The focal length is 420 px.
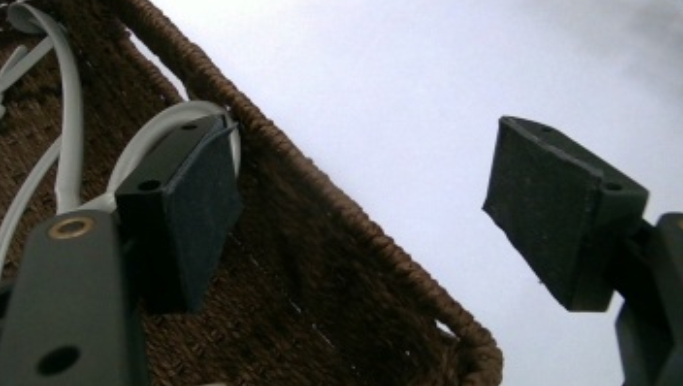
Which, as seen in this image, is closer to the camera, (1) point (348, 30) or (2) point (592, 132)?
(2) point (592, 132)

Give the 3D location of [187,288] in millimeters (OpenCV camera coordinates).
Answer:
(-30, 19, 83)

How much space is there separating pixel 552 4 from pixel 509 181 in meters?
0.416

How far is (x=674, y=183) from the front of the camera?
31.2 cm

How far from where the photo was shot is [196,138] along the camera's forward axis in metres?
0.097

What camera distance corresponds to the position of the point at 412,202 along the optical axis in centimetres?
27.6

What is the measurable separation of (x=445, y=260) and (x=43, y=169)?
9.83 inches

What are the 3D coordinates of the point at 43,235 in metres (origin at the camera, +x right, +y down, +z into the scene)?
(-0.052, 0.007, 0.073)

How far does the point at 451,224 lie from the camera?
0.271 meters

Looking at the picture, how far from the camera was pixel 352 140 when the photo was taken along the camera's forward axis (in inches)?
11.73

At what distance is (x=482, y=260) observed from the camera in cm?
25.9

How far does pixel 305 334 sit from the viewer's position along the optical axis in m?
0.219

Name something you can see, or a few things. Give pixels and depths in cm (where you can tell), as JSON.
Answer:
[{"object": "basket wall", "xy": [317, 179], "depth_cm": 13.4}, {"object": "white hanger", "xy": [70, 97]}]

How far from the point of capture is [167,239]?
78mm

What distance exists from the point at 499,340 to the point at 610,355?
0.063m

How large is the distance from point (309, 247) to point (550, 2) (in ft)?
1.366

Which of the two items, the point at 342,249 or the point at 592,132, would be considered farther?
the point at 592,132

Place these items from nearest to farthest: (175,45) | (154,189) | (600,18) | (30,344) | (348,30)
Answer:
(30,344)
(154,189)
(175,45)
(348,30)
(600,18)
